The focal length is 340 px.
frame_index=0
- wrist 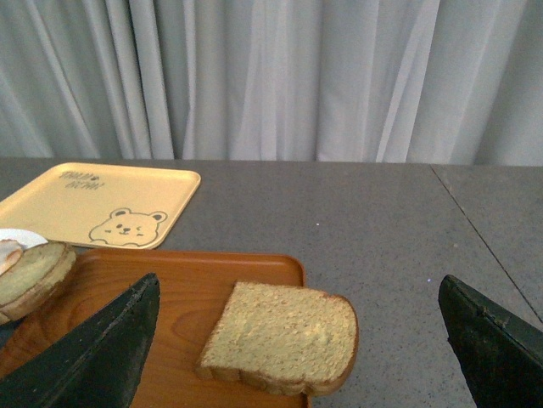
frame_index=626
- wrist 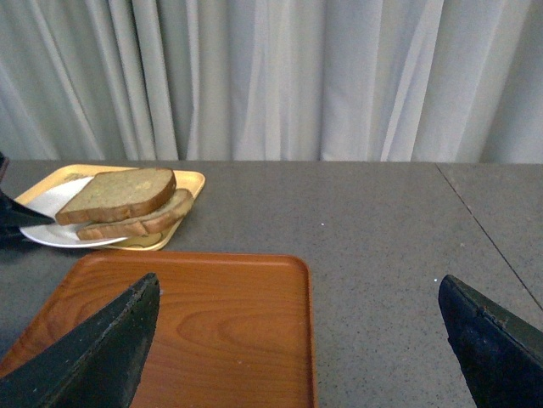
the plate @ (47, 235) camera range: 0.465 m
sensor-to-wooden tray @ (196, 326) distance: 0.363 m
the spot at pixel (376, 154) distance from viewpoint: 0.676 m
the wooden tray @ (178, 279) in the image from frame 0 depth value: 0.422 m
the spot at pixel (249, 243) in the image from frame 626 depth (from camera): 0.481 m
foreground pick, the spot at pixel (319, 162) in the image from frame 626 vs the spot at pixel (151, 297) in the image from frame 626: The spot at pixel (151, 297) in the image from frame 626
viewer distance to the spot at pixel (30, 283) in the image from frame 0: 0.329 m
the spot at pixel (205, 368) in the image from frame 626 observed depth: 0.323 m
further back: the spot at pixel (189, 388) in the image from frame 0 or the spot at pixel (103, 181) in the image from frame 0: The spot at pixel (103, 181) in the image from frame 0
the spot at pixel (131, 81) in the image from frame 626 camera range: 0.615 m
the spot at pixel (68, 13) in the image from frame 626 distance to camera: 0.583 m
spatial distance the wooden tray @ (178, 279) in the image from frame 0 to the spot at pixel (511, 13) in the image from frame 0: 0.657 m
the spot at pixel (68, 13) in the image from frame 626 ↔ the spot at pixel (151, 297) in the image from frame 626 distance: 0.691 m
